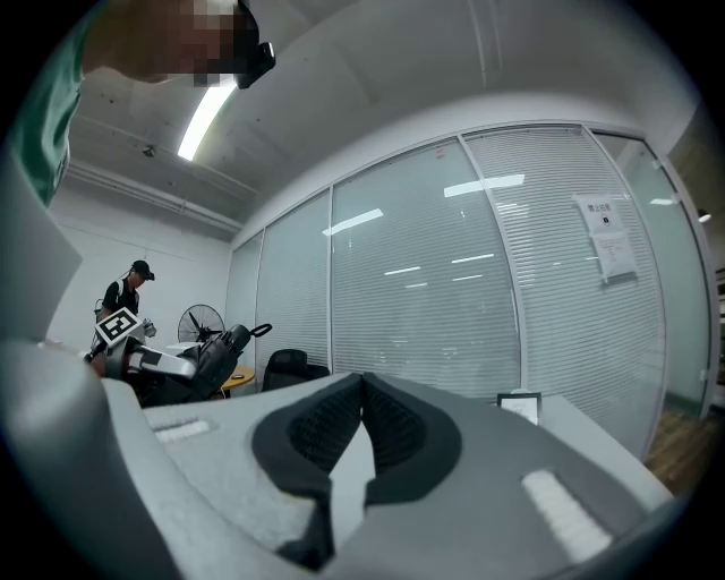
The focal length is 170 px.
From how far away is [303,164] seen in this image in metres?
1.82

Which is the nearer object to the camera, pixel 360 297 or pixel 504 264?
pixel 504 264

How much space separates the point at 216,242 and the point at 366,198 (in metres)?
2.89

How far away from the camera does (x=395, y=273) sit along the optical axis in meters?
0.99

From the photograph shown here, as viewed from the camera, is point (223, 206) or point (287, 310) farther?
point (223, 206)

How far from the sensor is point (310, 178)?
1640mm

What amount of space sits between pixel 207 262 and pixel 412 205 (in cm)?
315.6

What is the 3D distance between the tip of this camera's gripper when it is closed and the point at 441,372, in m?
0.86

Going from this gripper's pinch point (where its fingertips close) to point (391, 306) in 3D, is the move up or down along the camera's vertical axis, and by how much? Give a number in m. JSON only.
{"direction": "down", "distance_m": 0.042}

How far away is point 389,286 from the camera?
1.00 metres

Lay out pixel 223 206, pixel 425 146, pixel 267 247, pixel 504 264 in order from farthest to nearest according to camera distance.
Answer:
1. pixel 223 206
2. pixel 267 247
3. pixel 425 146
4. pixel 504 264

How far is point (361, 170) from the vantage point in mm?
1264

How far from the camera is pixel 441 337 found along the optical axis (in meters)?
0.81

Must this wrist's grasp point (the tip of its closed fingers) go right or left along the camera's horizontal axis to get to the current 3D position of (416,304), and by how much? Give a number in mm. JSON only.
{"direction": "right", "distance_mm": 291}

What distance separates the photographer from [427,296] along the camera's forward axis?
878 millimetres

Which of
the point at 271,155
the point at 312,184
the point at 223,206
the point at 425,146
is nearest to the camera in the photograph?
the point at 425,146

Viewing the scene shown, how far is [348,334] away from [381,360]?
0.27m

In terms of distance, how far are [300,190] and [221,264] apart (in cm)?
199.1

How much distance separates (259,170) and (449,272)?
131.02 inches

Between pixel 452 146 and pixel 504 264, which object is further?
pixel 452 146

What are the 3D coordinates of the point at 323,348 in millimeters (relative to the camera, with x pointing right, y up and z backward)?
(-286, -414, -1158)

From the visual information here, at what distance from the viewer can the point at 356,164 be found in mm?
1328

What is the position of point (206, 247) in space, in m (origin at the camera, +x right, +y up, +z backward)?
(-2.678, 0.726, -2.262)

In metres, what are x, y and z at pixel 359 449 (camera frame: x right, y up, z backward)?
(-0.014, -0.537, -0.453)

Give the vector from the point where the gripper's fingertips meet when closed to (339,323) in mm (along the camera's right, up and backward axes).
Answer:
(-159, -173, -1027)

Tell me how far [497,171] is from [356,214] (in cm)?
99.9

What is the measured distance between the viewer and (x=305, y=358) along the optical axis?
1038 millimetres
